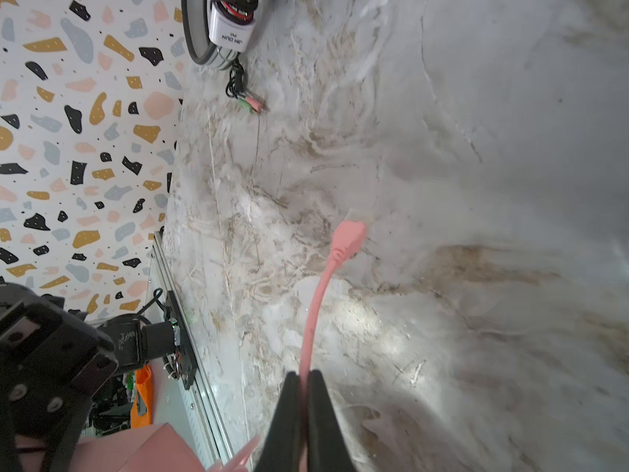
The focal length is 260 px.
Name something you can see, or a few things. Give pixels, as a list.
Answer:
- pink cable (314, 311)

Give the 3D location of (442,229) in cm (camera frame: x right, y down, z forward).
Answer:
(7.8, -0.4, 16.5)

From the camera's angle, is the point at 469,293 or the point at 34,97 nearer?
the point at 469,293

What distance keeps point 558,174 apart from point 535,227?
2.4 centimetres

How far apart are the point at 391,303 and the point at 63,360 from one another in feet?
0.720

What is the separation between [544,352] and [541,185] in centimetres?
7.5

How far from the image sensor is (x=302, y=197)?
26.2 centimetres

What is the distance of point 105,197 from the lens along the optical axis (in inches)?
24.25

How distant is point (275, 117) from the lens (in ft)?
0.972

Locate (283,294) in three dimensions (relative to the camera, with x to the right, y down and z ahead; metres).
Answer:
(-0.034, 0.058, 0.284)

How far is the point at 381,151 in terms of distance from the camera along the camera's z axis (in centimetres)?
19.6

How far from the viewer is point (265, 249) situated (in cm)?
30.9

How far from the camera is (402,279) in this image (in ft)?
0.606

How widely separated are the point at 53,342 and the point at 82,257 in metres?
0.651

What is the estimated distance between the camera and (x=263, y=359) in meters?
0.311

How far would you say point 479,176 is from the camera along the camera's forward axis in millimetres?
152

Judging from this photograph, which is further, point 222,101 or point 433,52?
point 222,101
